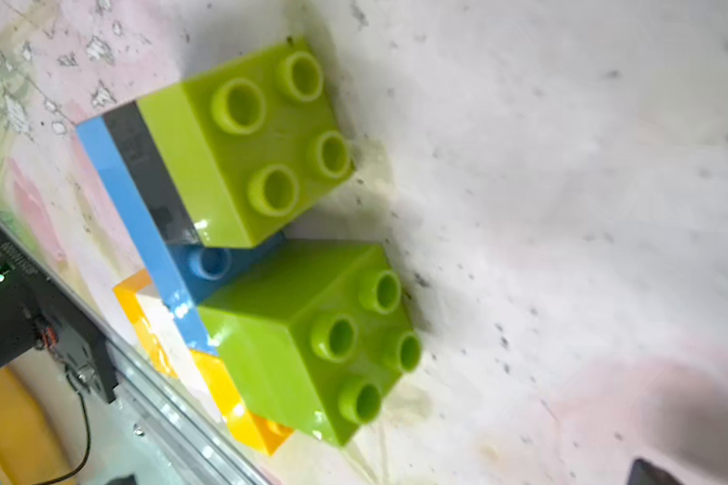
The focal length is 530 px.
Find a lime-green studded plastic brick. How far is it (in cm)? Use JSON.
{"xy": [311, 329], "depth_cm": 11.1}
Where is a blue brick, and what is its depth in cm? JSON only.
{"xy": [191, 274], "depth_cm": 13.1}
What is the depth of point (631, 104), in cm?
7.8
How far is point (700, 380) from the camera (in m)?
0.091
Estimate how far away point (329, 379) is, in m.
0.114
